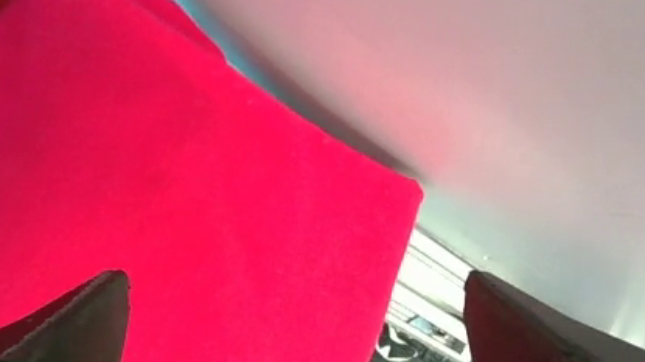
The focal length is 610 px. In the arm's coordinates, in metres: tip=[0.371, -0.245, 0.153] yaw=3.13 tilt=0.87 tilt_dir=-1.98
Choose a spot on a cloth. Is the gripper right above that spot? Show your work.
Cloth: pixel (75, 139)
Spot straight below the gripper: (199, 240)
Offset right in the image ≈ -0.043 m
Offset up in the image ≈ 0.037 m
Image right, in the arm's axes = (cos(yaw), sin(yaw)) = (cos(3.13), sin(3.13)) = (-1.000, 0.012)
Image up, in the arm's axes = (-sin(yaw), cos(yaw)) = (-0.012, -1.000)
Move = offset right × image right + offset up × image up = -0.043 × (-1.000, 0.012) + 0.037 × (-0.012, -1.000) = (0.043, -0.038) m
New position = tip + move = (0.371, -0.245) + (0.043, -0.038) = (0.414, -0.283) m
Length of the move = √(0.043² + (-0.038)²) = 0.057 m
Lined up (within 0.02 m)? 0.057 ≥ 0.02, so no
